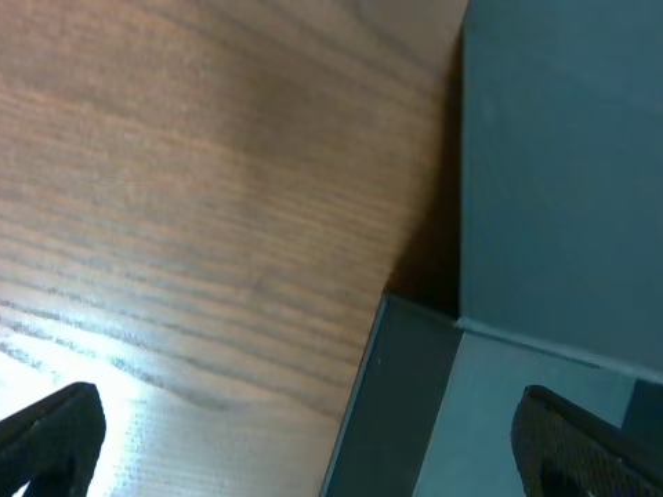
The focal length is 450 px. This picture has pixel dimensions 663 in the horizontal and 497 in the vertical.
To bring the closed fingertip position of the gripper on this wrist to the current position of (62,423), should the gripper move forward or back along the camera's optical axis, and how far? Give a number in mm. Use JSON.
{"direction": "back", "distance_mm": 17}

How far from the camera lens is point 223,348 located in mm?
245

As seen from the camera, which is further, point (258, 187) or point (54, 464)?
point (258, 187)

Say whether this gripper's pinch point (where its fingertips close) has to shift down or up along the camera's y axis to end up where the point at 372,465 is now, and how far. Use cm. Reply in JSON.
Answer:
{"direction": "down", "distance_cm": 7.9}

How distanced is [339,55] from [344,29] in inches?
0.59

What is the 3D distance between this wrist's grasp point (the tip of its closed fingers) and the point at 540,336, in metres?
0.144

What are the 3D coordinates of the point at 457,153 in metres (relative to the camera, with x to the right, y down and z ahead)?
(0.075, -0.057, 0.274)

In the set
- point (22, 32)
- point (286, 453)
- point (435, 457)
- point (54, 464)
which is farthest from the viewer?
point (435, 457)

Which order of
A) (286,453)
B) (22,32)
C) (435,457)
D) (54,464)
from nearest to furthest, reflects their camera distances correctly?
(54,464)
(22,32)
(286,453)
(435,457)

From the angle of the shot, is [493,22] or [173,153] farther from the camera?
[493,22]

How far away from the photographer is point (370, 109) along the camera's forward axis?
10.13 inches

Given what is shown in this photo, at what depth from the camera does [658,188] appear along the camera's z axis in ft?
0.900

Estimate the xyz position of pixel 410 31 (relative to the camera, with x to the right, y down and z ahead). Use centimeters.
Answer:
(4.5, -12.5, 26.0)

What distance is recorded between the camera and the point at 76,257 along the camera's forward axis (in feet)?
0.725

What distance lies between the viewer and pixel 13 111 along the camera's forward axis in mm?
208

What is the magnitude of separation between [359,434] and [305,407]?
0.034 metres

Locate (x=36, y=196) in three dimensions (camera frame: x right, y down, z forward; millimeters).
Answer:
(-147, -26, 214)

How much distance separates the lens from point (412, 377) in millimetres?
222

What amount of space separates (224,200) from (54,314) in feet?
0.343

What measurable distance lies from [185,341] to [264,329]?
0.043m

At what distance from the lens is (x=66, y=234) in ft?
0.718

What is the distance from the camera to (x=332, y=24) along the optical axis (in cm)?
24.8

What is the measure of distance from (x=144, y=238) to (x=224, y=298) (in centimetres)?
5.3

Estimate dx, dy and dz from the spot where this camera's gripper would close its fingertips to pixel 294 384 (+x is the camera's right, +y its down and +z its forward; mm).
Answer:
(-15, 44, 162)

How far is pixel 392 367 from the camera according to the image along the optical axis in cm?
23.9

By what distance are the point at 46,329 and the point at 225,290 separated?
93mm

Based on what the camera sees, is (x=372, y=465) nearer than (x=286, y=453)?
Yes
